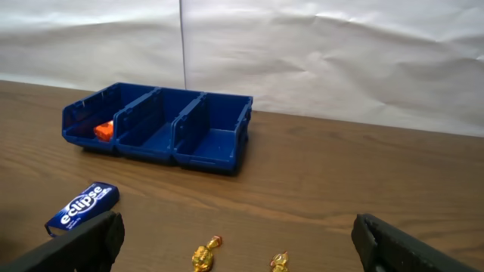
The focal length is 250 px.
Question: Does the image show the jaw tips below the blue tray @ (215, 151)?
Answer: Yes.

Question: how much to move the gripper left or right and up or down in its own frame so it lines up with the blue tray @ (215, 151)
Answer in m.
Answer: It's 0.050 m to the left and 0.156 m down in the gripper's frame.

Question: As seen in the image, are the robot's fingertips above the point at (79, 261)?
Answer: Yes.

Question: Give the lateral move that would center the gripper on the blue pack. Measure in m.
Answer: About 0.188 m to the left.

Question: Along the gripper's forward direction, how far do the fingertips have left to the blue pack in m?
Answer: 0.138 m.

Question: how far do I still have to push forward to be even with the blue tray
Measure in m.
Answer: That'd be 0.303 m.

